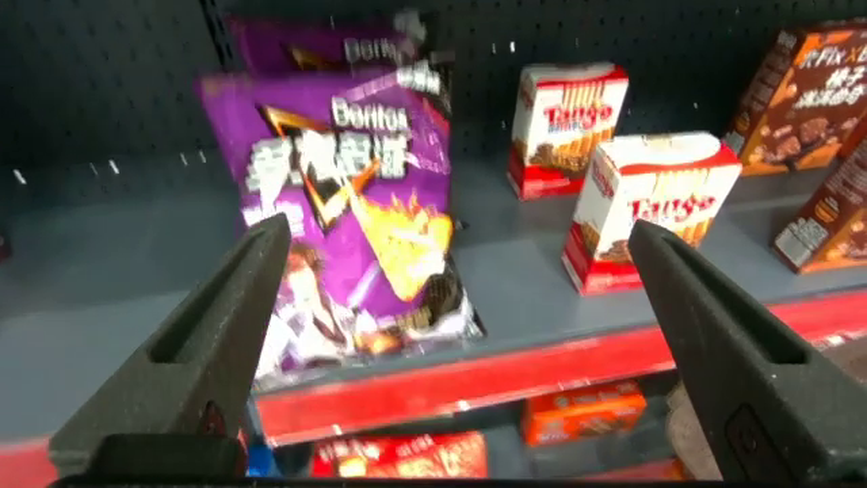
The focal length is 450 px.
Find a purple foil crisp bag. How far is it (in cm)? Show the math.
Position in the image: (332, 137)
Edges: (317, 74), (373, 358)
Apparent size = √((373 − 317)² + (358 − 74)²) = 289 px
True size ≈ 21.8 cm
Depth = focal length × true size ÷ apparent size = 450 × 21.8 ÷ 289 = 33.9 cm
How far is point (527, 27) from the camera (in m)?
0.482
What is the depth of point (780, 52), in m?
0.452
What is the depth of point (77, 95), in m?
0.451
